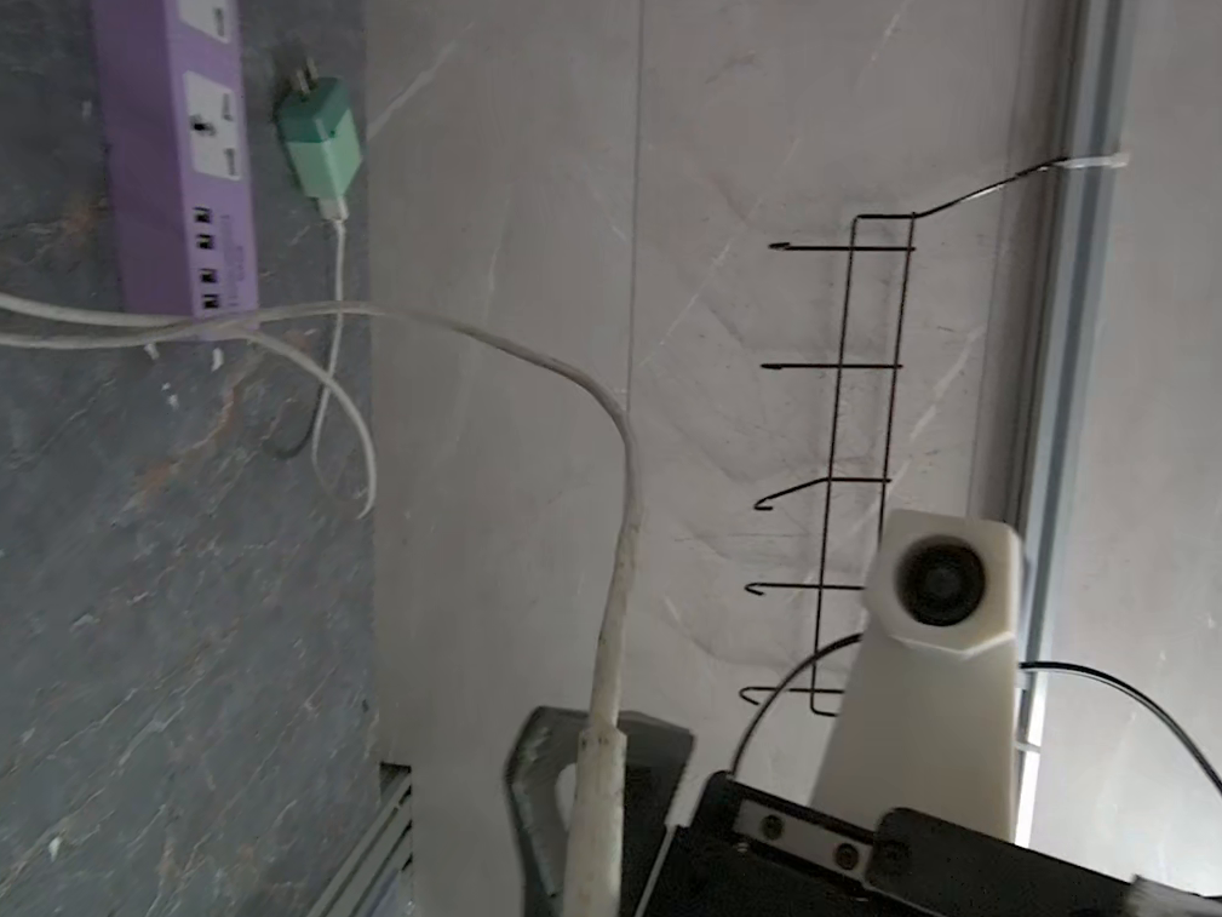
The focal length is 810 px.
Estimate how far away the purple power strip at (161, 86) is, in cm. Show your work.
Real size: about 5.5 cm
Edges: (99, 92), (242, 80)
Size in pixels = sqrt((242 - 99)^2 + (92 - 80)^2) = 144 px
Distance from the camera = focal length * real size / size in pixels = 810 * 5.5 / 144 = 30.9 cm
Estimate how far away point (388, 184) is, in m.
0.607
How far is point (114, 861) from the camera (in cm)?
33.4
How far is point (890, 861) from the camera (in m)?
0.167
